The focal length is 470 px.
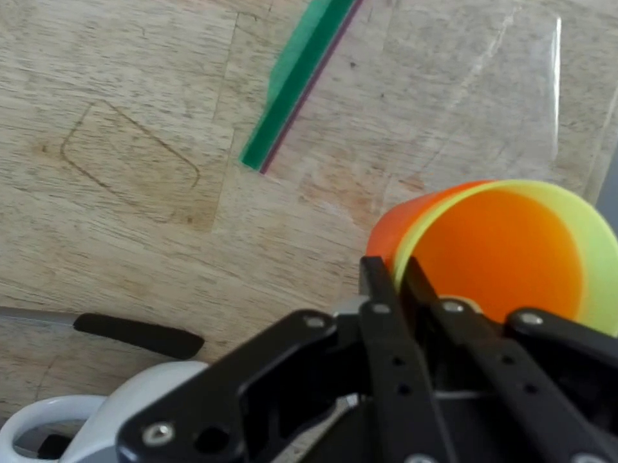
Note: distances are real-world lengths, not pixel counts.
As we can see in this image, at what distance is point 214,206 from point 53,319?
0.115 m

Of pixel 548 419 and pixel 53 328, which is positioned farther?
pixel 53 328

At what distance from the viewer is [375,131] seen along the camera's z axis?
0.938 feet

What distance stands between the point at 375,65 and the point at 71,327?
0.240 m

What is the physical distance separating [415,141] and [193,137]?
0.437ft

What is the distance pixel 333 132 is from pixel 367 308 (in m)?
0.175

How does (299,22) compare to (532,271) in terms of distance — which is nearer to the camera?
(532,271)

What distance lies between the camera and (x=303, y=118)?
28.0cm

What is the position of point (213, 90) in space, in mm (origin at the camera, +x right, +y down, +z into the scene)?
(-55, -81, 273)

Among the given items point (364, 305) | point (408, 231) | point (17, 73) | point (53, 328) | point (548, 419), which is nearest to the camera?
point (548, 419)

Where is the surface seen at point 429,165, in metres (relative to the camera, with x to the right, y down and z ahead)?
(0.074, -0.041, 0.292)

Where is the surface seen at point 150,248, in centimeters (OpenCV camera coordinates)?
(-9.5, 1.0, 28.1)

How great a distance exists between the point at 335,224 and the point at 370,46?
10.7 centimetres

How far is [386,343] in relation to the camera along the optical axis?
104 millimetres

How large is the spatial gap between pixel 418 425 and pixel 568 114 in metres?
0.283

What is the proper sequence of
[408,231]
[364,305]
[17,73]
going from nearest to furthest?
[364,305] → [408,231] → [17,73]

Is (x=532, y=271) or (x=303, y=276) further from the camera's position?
(x=303, y=276)

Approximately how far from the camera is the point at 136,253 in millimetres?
280

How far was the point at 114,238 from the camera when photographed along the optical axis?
27.8 centimetres

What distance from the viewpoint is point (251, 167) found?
0.921 feet

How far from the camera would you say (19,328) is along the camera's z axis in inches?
10.93

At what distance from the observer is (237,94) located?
0.274m

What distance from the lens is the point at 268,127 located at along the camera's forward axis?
0.278 meters
